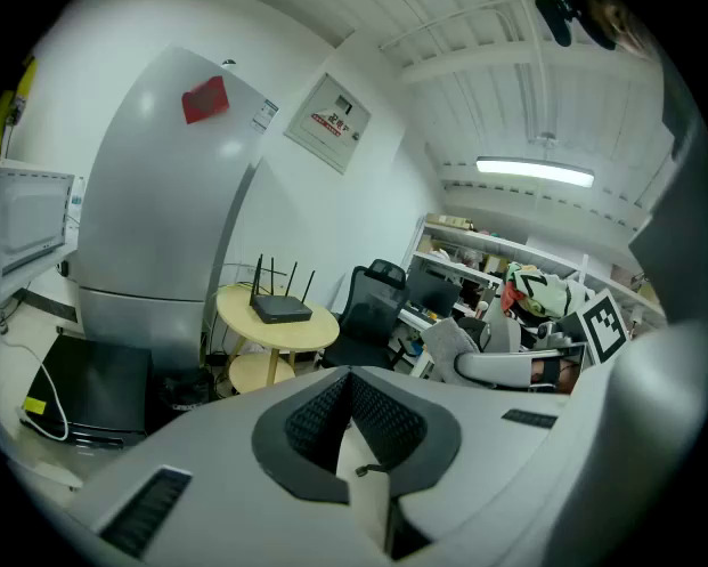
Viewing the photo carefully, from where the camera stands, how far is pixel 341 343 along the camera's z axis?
123.5 cm

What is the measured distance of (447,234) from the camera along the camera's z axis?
88.49 inches

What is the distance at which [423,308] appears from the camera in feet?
6.288

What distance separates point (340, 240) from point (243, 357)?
1064 millimetres

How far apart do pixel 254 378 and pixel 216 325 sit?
1.501 feet

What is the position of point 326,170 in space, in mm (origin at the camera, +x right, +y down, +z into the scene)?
(-185, -765, 1031)

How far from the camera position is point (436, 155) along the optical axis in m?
2.158

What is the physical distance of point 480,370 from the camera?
140 millimetres

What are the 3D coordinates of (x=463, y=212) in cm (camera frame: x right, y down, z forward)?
(201.6, -129.4, 272.2)

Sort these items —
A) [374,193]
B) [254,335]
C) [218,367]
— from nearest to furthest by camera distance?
1. [254,335]
2. [218,367]
3. [374,193]

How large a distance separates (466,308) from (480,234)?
925 millimetres

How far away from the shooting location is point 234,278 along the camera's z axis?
912 millimetres

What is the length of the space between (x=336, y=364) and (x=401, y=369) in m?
1.368

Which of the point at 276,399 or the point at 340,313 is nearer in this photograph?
the point at 276,399

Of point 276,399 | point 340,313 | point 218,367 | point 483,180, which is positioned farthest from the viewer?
point 483,180

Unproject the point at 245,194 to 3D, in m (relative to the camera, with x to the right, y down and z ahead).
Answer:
(-0.596, -0.487, 0.789)

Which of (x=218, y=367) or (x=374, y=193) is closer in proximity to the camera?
(x=218, y=367)

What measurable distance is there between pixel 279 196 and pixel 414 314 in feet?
5.357

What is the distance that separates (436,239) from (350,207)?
185.3cm

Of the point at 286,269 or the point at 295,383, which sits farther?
the point at 286,269

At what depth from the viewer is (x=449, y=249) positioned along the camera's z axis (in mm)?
2538

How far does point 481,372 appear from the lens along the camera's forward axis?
0.456 ft

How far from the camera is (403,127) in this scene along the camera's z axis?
4.202 ft
